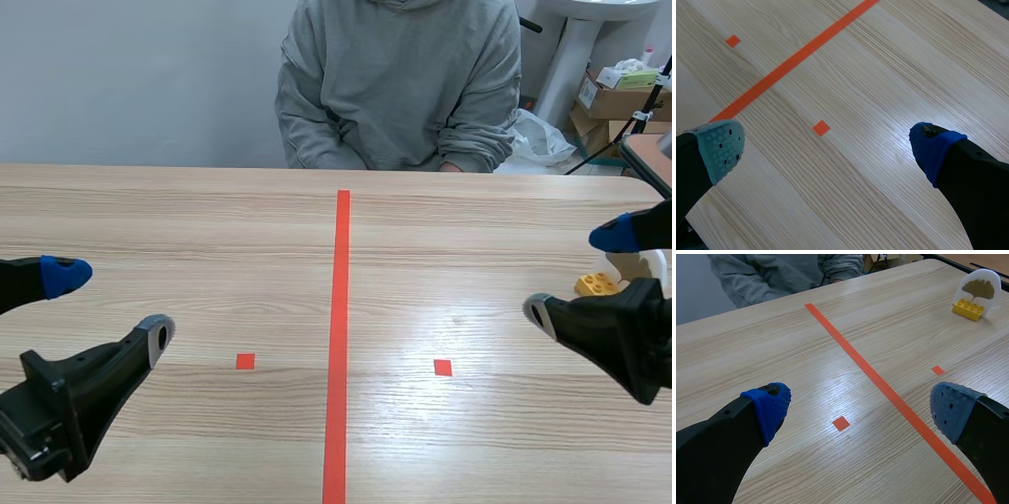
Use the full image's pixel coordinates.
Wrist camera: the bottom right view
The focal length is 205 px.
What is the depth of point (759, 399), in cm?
9.1
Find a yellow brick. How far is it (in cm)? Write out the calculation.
Location: (969, 308)
Endpoints: (954, 304), (981, 315)
Size in the image = sqrt((981 - 954)**2 + (315 - 304)**2) = 29 px
Physical size ~ 6.7 cm
Depth = focal length * physical size / size in the image = 205 * 6.7 / 29 = 47.4 cm
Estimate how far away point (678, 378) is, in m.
0.36
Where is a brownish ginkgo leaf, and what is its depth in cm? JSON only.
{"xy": [979, 288], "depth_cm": 47.9}
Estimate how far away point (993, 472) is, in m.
0.08
